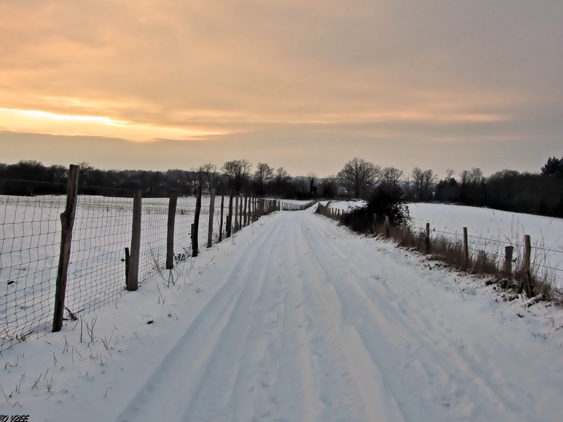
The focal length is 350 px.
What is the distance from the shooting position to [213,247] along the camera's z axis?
39.0 ft

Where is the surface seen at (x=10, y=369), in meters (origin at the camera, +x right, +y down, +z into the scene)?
(-2.62, 1.54, 3.31)

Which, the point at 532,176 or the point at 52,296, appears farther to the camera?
the point at 532,176

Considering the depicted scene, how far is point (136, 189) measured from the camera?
20.3ft

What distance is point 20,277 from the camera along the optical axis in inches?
326

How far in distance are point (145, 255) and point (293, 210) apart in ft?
196

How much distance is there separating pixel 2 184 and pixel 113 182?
3654 cm

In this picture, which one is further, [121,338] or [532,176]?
[532,176]

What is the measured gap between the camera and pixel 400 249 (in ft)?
38.2

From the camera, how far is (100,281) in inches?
335

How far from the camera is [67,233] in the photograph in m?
4.34

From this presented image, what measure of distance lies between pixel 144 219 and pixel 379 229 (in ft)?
52.5

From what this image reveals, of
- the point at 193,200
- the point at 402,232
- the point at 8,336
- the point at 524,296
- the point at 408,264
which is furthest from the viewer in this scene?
the point at 193,200

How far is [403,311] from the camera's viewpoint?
19.7 ft

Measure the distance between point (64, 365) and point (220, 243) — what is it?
9.43 meters

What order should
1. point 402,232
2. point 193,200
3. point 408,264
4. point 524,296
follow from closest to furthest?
point 524,296, point 408,264, point 402,232, point 193,200

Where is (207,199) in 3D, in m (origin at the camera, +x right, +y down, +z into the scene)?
(-13.12, -2.08, 60.95)

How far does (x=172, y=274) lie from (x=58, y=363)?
4.07 m

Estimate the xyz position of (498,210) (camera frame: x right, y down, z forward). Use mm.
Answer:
(31334, -39, 51433)

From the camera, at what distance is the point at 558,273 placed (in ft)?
34.3

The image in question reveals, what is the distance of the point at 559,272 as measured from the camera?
10.6m

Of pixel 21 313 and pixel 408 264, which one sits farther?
pixel 408 264

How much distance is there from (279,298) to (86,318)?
3.13 meters
